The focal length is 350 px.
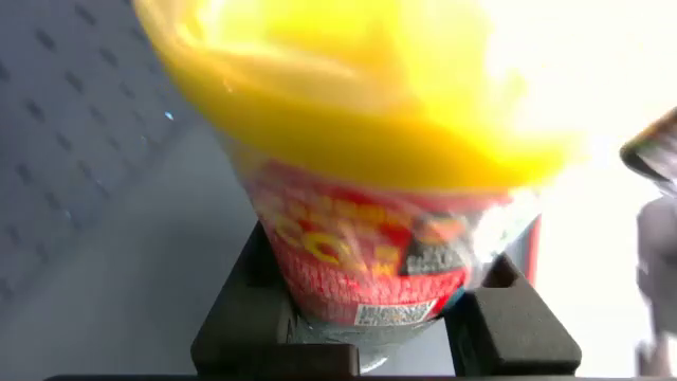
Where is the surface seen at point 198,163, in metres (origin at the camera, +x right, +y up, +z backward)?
(-0.110, 0.027, -0.269)

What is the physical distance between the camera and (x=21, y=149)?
18.3cm

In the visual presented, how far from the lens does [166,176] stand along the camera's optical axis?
0.259 meters

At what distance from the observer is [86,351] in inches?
7.63

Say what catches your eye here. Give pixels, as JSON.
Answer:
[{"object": "chip can", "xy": [360, 265]}]

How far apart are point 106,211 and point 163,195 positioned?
0.125 feet

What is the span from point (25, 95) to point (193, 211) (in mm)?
109

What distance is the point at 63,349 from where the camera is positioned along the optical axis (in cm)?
19.3

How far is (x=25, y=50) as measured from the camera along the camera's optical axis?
0.169 metres

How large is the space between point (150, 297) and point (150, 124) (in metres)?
0.129

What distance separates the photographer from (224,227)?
0.241m

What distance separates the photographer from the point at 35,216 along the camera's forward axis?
0.664ft

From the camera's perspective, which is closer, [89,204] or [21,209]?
[21,209]

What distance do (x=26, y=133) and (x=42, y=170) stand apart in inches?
0.94

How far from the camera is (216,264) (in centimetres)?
22.7

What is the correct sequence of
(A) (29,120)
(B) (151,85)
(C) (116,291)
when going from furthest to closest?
(B) (151,85)
(C) (116,291)
(A) (29,120)

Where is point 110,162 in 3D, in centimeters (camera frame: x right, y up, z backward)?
(-15.8, 2.5, -23.7)
